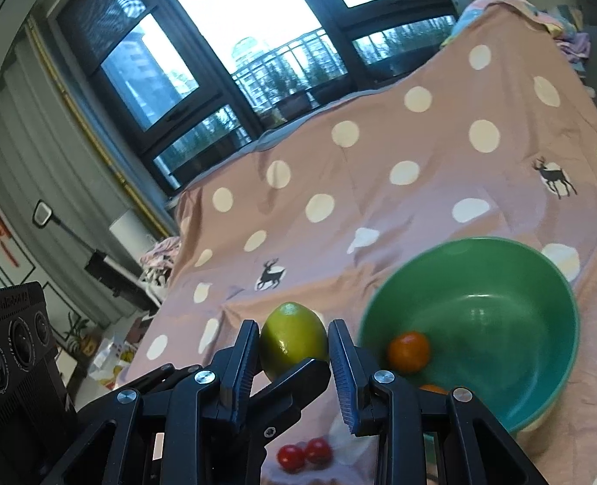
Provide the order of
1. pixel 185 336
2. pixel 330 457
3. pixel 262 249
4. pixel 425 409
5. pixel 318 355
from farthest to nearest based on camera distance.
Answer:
pixel 262 249 → pixel 185 336 → pixel 330 457 → pixel 318 355 → pixel 425 409

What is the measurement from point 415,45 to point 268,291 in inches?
53.38

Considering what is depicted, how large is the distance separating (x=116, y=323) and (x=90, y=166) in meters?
1.450

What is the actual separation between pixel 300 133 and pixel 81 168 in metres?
1.319

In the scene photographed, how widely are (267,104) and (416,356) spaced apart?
4.359 feet

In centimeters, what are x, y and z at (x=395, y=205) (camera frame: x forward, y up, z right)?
(47.5, 7.1, 18.1)

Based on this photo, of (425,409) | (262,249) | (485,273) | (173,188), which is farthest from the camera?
(173,188)

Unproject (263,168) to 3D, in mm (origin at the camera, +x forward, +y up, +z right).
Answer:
(673, 193, -90)

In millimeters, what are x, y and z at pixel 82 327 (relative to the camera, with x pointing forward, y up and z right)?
(1692, -718, -1912)

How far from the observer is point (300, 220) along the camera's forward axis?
60.2 cm

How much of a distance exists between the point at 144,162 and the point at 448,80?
1.505 metres

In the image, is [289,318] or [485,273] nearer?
[289,318]

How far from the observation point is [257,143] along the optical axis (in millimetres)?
735

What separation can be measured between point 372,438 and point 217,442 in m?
0.176

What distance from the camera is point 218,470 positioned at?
55 mm

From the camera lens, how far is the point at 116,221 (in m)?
1.072

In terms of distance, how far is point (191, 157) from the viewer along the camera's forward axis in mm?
1371

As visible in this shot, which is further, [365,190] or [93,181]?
[93,181]

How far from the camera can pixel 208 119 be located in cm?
123.8

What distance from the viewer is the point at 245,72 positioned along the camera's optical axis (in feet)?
3.686

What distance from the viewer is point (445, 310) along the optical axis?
262 mm

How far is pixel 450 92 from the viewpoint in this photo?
0.446 metres

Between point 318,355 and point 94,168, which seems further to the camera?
point 94,168
